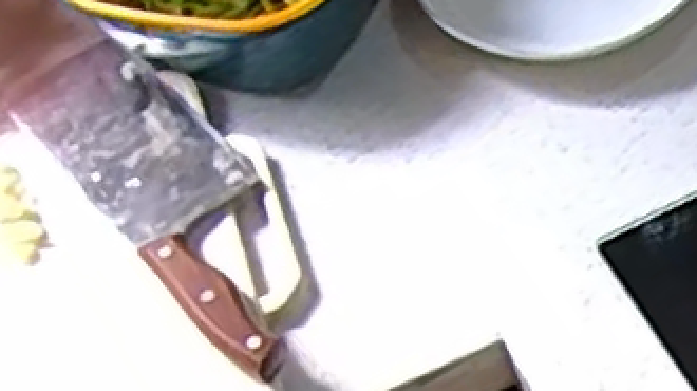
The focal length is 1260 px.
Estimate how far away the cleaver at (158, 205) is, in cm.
75.0
